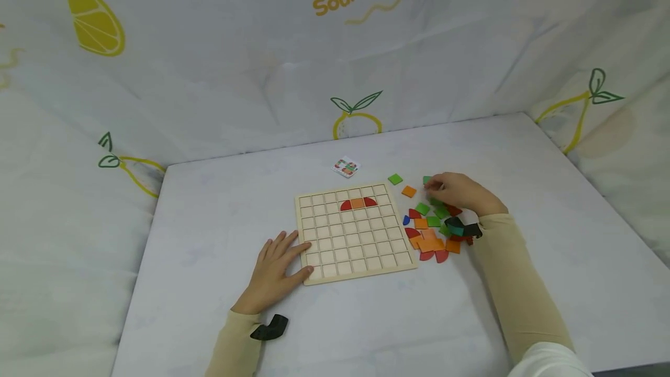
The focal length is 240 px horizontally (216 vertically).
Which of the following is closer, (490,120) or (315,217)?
(315,217)

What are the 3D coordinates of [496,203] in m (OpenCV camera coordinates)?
(0.278, 0.027, 0.404)

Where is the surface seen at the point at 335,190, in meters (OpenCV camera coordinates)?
(0.016, 0.005, 0.579)

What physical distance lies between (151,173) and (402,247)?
0.646 meters

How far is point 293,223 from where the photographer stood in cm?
54.8

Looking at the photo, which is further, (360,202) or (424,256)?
(360,202)

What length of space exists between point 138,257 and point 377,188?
543 mm

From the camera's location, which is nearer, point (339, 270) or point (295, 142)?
point (339, 270)

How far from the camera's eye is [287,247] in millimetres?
501

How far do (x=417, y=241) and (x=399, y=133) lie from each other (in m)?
0.336

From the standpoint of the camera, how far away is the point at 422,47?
454 millimetres

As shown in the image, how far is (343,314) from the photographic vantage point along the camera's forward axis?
42.7cm

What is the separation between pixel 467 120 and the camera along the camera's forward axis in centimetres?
67.0

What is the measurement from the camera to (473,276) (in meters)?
0.454

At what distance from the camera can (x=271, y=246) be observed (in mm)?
505

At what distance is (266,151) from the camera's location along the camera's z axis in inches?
25.99

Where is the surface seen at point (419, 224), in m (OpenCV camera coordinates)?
(0.193, 0.084, 0.517)

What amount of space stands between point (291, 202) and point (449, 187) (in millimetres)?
334

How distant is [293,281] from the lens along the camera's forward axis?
45.8 centimetres

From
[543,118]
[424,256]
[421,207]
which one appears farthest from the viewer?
[543,118]

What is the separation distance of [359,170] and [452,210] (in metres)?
0.229

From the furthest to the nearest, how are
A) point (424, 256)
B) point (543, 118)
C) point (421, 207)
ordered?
point (543, 118) → point (421, 207) → point (424, 256)

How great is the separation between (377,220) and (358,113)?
279 mm
